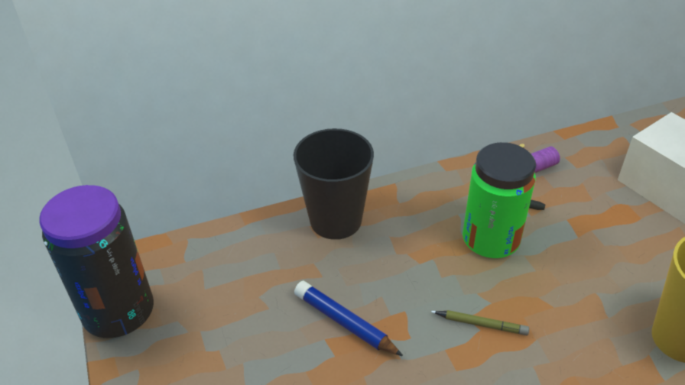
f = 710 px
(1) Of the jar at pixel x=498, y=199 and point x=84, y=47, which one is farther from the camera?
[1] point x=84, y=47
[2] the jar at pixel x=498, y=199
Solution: 1
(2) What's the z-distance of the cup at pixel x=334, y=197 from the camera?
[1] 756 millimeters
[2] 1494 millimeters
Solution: 1
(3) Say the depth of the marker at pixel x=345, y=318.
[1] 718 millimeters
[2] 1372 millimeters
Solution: 1
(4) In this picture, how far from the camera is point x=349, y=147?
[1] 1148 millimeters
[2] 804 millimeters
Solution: 2
